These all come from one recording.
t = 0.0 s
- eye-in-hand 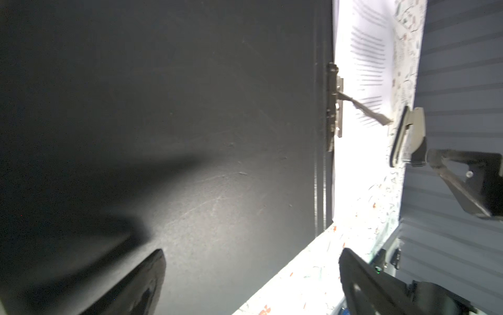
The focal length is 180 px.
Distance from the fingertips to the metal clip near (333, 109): 20.1 centimeters.
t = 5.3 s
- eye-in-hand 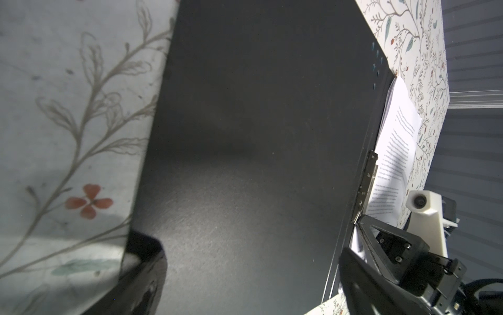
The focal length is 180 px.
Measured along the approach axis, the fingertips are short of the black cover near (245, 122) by 4.9 centimeters.
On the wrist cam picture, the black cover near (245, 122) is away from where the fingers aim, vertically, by 5.5 centimeters up.
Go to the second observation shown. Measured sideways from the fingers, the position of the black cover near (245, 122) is 0.3 centimeters left.
